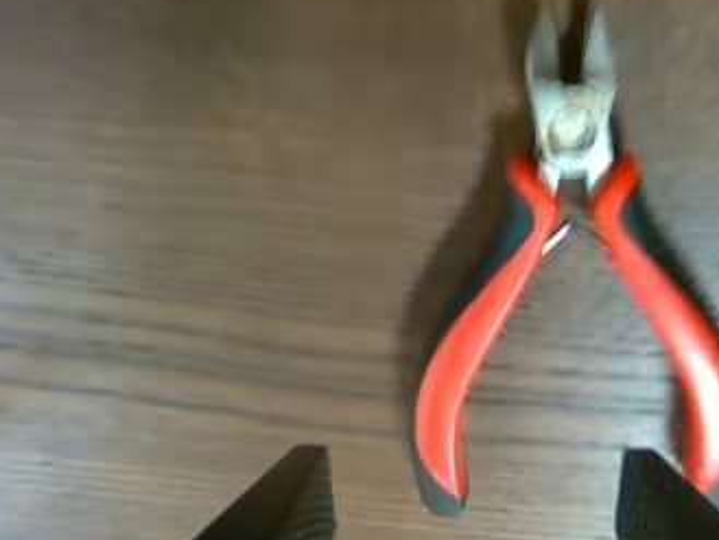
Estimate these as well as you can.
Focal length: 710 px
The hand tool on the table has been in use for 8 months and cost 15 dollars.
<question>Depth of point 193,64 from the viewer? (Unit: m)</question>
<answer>0.140m</answer>
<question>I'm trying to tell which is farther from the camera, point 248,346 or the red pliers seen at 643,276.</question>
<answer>Point 248,346</answer>
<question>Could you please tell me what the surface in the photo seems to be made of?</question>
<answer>Wood, or something wood-like</answer>
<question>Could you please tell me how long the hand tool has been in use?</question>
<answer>8 months</answer>
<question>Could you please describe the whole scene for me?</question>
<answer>A pair of small pliers or cutters with red and black handles lies slightly open on a brown, wood-grained surface. Two dark gripper fingertips show at the bottom edge, and the picture is rather blurry.</answer>
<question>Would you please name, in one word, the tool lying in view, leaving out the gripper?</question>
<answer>Pliers</answer>
